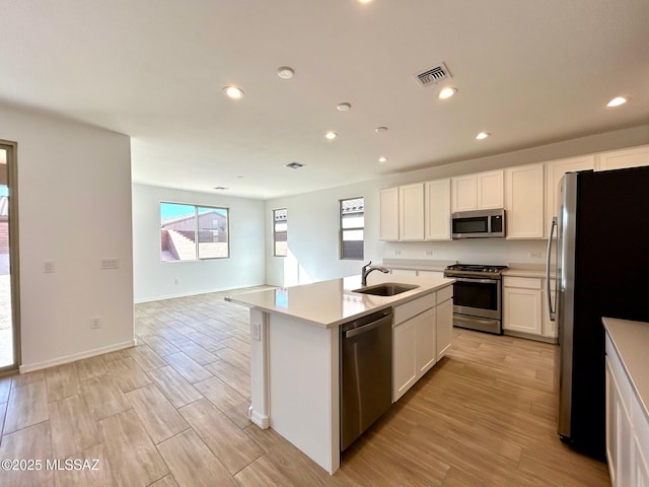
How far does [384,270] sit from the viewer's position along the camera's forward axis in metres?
2.62

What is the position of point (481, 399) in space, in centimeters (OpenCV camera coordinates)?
(134, 133, 231)

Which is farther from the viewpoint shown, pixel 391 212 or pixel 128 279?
pixel 391 212

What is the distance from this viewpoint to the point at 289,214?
306 inches

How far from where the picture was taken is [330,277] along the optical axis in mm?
6832

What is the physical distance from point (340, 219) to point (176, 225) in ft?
13.5

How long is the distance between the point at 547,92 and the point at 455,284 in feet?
8.58

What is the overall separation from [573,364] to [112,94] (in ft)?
13.5

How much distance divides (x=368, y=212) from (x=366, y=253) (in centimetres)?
91

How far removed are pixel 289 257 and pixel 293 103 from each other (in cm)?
554

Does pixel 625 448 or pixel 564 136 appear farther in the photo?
pixel 564 136

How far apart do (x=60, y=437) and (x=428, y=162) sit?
17.5ft

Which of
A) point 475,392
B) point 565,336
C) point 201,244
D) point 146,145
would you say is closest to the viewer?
point 565,336

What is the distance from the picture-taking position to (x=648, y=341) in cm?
126

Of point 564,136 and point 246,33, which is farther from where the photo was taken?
point 564,136

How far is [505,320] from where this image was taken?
3.77m

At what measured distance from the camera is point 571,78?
2217 mm

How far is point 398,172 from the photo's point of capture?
5398 mm

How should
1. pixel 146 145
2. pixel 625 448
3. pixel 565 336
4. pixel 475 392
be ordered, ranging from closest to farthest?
pixel 625 448 < pixel 565 336 < pixel 475 392 < pixel 146 145

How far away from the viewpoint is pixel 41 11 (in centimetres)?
155

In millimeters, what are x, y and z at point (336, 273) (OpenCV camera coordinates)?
(289, 740, 6699)

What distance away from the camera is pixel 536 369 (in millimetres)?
2805

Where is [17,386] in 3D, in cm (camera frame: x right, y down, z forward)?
(-289, 134, 255)
